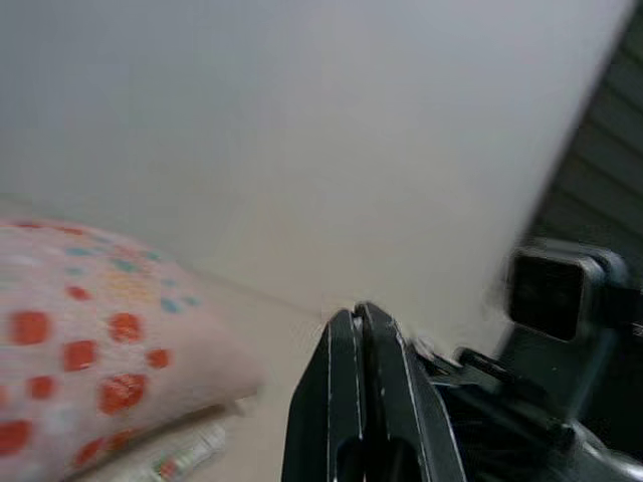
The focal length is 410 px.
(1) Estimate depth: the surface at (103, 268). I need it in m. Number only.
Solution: 0.456
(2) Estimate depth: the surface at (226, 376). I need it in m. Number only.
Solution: 0.507
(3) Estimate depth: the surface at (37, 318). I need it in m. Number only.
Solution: 0.341
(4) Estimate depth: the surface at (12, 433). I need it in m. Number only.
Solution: 0.289
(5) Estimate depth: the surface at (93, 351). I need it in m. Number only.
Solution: 0.362
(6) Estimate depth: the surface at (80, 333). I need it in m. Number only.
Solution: 0.362
